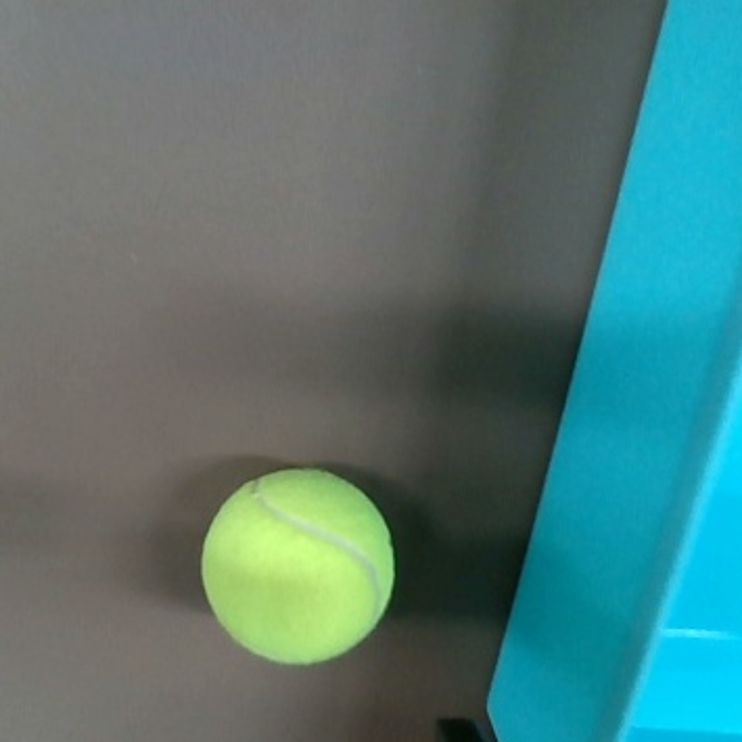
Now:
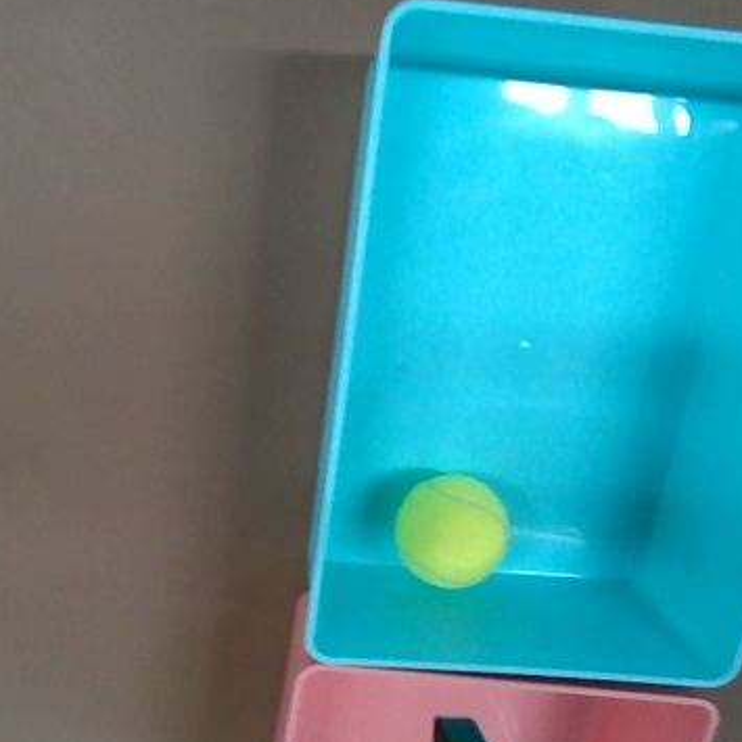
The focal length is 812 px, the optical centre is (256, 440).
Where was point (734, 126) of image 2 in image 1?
out of view
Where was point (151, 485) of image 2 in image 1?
hidden
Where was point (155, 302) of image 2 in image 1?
[290, 331]
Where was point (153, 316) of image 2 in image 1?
[284, 354]
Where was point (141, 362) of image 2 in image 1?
[258, 427]
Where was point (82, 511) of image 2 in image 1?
[146, 650]
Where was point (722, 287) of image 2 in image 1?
out of view
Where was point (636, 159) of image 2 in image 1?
out of view
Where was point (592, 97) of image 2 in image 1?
out of view
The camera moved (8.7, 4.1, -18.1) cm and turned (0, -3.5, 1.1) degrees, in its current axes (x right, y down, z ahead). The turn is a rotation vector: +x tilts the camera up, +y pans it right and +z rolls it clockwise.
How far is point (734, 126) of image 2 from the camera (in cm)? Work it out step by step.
Same point in image 1: out of view, so can't triangulate
Depth ≈ 44.2 cm
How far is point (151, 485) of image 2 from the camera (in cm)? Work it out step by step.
Same point in image 1: hidden, so can't triangulate
Depth ≈ 50.6 cm
